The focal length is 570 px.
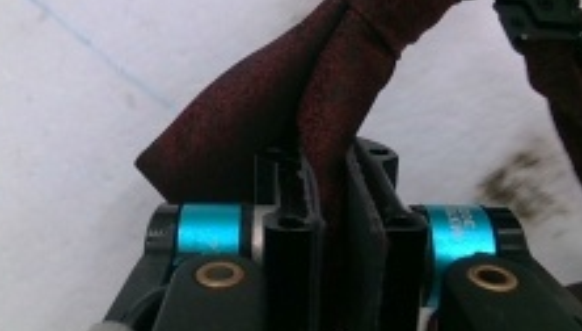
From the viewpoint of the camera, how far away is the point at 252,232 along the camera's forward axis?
82 mm

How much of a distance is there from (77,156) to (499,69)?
0.121 m

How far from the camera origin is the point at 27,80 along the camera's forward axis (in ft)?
0.540

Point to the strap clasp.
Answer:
[543, 9]

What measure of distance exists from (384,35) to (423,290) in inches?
1.55

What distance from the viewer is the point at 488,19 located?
6.39 inches

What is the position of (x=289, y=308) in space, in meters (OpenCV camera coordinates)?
(0.000, 0.020, 0.079)

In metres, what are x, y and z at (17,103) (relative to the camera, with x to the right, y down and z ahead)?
(-0.081, -0.018, 0.163)

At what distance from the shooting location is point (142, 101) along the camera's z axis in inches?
6.37

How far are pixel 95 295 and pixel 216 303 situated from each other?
0.098 metres

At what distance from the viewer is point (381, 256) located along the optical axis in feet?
0.251

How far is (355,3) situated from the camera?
0.090 meters

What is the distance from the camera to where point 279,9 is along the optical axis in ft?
0.543

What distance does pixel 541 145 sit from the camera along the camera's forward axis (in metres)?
0.155

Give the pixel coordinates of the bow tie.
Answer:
(326,80)

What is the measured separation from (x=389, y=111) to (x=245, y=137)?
0.071m

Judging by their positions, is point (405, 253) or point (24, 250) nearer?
point (405, 253)

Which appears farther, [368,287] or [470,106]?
[470,106]
